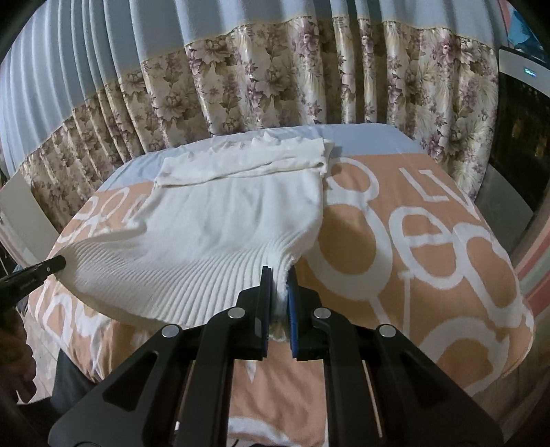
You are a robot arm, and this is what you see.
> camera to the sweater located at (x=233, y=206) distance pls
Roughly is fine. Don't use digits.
Thirty-three centimetres.
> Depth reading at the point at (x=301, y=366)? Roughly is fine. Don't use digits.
Sixteen centimetres.
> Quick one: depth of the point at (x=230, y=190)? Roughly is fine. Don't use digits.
Thirty-seven centimetres.
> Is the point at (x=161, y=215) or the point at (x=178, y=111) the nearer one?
The point at (x=161, y=215).
